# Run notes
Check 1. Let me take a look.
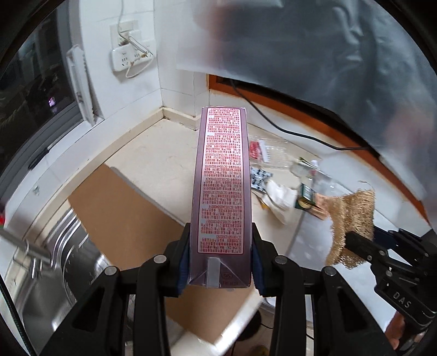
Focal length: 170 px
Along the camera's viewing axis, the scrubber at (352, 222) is 123 millimetres out.
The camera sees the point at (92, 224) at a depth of 306 millimetres.
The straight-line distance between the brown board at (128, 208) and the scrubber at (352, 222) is 398 millimetres.
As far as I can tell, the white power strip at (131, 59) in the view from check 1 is 299 millimetres from the camera.
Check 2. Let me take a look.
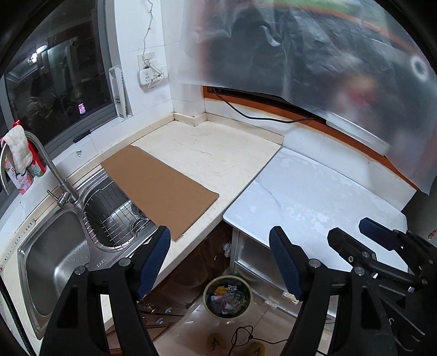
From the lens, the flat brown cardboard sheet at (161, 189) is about 456 millimetres away.
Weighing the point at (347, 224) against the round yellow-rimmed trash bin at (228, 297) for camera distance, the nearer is the point at (347, 224).
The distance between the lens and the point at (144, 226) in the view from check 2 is 388 millimetres.
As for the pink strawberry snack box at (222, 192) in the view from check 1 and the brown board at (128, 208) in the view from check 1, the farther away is the brown board.
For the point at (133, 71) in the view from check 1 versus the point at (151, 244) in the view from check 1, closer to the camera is the point at (151, 244) in the view from check 1.
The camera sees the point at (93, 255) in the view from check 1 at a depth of 317 millimetres.
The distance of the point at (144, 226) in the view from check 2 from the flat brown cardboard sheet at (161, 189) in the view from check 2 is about 117 millimetres.
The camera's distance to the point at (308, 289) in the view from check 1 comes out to 62 millimetres.
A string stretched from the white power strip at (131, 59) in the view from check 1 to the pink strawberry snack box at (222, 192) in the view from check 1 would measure 444 millimetres.
